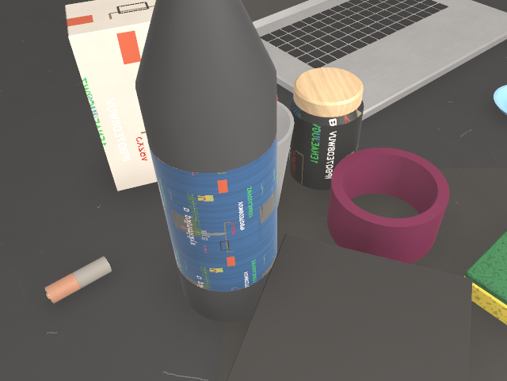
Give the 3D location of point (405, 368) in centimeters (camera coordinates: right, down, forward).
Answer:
(9.0, 10.6, 29.0)

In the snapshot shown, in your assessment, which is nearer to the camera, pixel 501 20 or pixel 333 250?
pixel 333 250

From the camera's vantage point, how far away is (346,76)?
1.373 feet

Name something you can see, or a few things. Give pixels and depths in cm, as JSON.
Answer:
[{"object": "jar", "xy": [324, 124], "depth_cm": 40.3}, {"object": "laptop", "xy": [375, 40], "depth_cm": 64.4}]

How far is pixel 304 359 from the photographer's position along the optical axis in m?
0.30

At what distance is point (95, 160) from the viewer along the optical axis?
507mm

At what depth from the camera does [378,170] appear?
1.431 ft

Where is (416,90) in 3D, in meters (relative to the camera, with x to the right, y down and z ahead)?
(0.194, -0.119, 0.580)

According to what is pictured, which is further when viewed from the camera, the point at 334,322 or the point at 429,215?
the point at 429,215

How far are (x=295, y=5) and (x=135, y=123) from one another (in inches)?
15.45

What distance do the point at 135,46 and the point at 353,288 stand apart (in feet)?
0.81

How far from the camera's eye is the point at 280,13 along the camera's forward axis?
2.304 ft

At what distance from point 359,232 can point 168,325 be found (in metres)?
0.16

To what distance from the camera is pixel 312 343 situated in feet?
1.00

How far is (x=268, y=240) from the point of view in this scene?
12.75 inches

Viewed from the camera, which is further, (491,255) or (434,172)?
(434,172)

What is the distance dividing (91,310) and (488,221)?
1.119ft

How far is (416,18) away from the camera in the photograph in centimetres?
68.5
